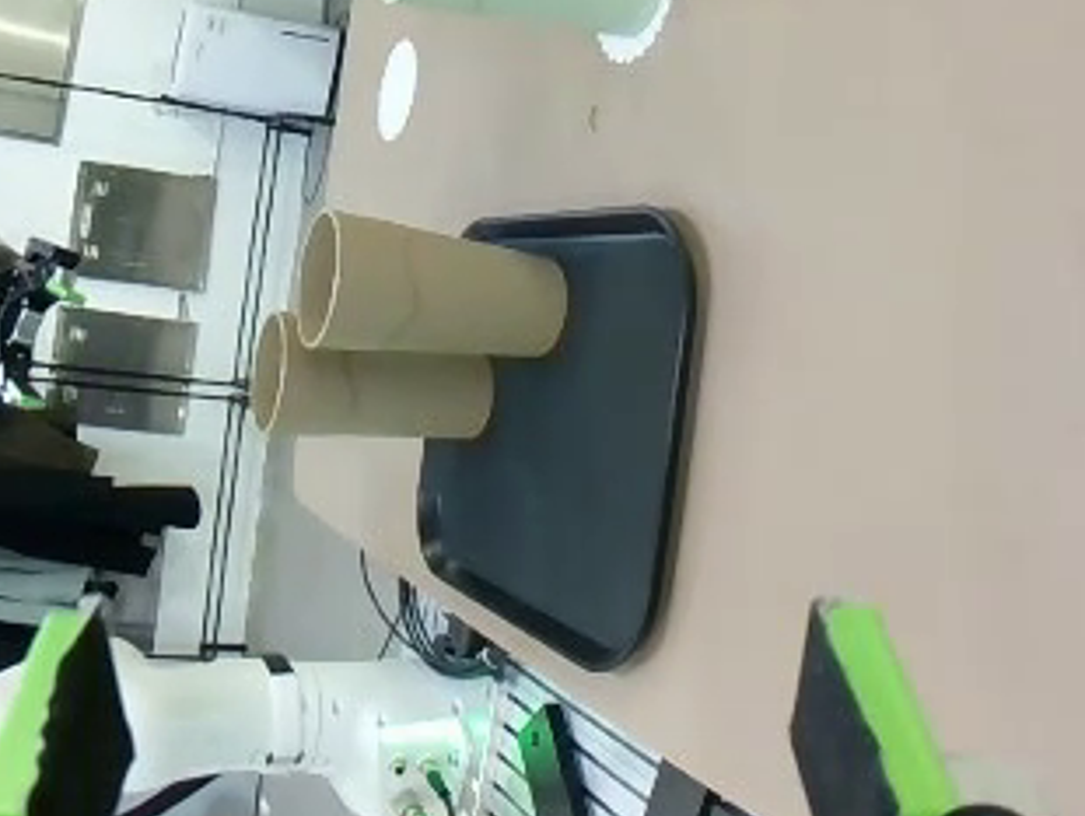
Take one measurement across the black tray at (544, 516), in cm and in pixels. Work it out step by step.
Physical size: about 26.7 cm
Opposite edges: (533, 636), (579, 215)
Size in the image = sqrt((579 - 533)^2 + (636 - 215)^2) = 424 px
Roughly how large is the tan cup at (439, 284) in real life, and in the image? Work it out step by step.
Physical size: about 17.0 cm
Opposite edges: (300, 278), (565, 291)
Size in the image = sqrt((565 - 300)^2 + (291 - 278)^2) = 265 px
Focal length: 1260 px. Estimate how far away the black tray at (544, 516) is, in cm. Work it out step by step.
Distance from the camera = focal length * physical size / size in the image = 1260 * 26.7 / 424 = 79.3 cm
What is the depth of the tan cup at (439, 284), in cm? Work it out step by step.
Distance from the camera = focal length * physical size / size in the image = 1260 * 17.0 / 265 = 80.8 cm
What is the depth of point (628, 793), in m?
0.91
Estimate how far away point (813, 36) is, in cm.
58.8
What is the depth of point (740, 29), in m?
0.65
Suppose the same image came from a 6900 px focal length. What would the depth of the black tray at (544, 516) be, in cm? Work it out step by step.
Distance from the camera = focal length * physical size / size in the image = 6900 * 26.7 / 424 = 434.5 cm
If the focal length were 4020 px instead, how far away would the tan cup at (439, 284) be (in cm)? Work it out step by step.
Distance from the camera = focal length * physical size / size in the image = 4020 * 17.0 / 265 = 257.9 cm
